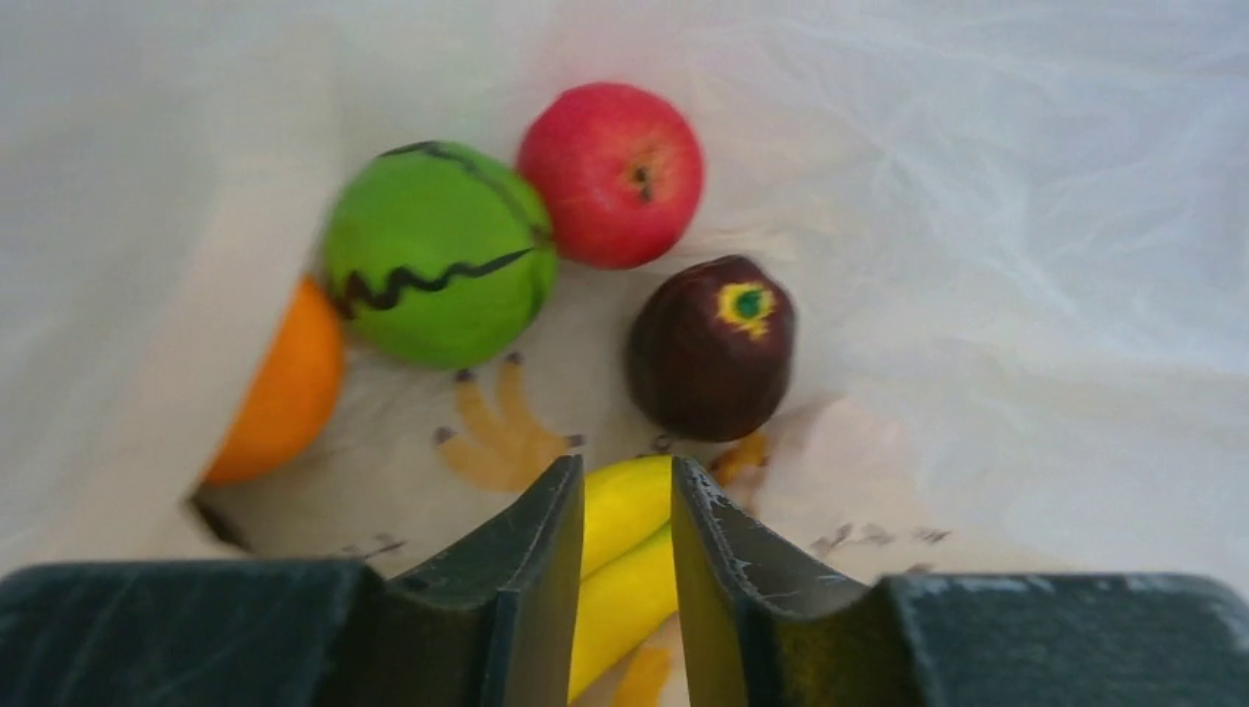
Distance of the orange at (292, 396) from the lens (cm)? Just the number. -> 19.4
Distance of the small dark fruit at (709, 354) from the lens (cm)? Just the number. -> 23.9
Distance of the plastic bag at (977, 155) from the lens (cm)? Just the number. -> 44.2
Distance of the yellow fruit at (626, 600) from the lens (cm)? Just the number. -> 22.6
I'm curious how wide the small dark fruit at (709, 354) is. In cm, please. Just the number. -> 6.6
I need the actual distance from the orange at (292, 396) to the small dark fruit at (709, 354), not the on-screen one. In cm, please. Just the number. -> 14.0
